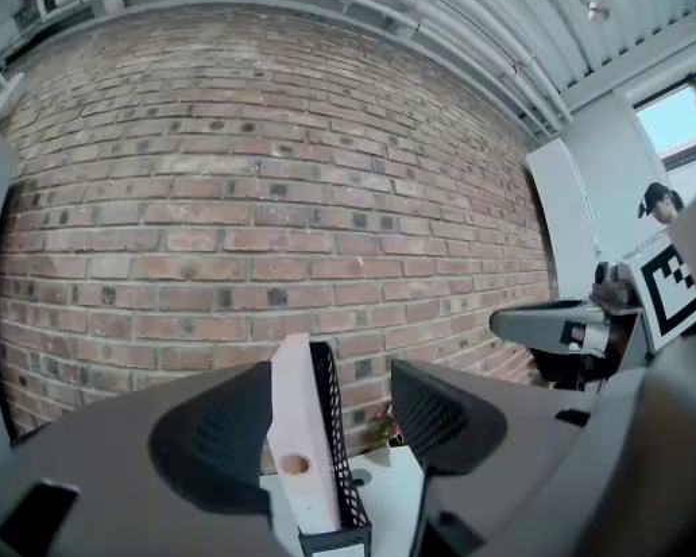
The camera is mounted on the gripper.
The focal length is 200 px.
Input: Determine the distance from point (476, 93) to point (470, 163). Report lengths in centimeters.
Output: 98.6 centimeters
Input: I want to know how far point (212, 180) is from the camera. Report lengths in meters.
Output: 0.364 meters
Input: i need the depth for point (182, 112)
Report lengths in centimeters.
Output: 33.3 centimeters
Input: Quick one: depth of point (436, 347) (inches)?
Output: 21.6 inches
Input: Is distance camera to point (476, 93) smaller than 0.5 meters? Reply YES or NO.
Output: NO
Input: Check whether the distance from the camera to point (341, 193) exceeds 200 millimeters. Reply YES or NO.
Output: YES
